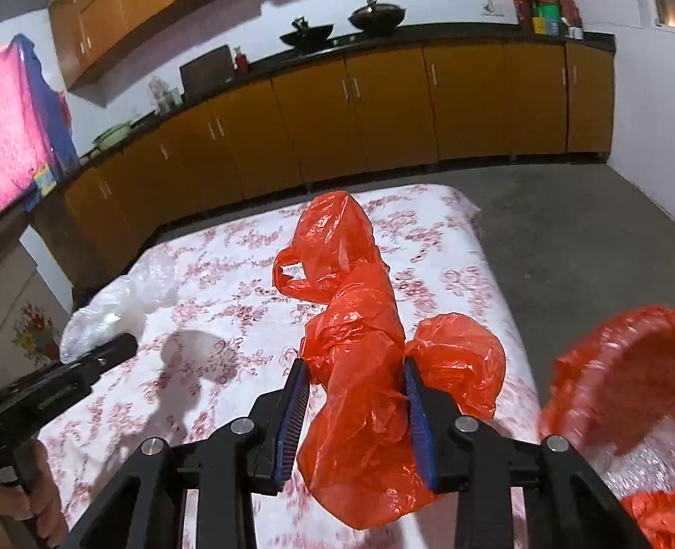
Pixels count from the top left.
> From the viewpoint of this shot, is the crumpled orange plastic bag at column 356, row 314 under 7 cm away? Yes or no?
No.
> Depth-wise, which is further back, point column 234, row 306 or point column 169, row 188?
point column 169, row 188
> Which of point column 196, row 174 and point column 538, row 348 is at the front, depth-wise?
point column 538, row 348
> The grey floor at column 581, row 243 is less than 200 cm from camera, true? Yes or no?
Yes.
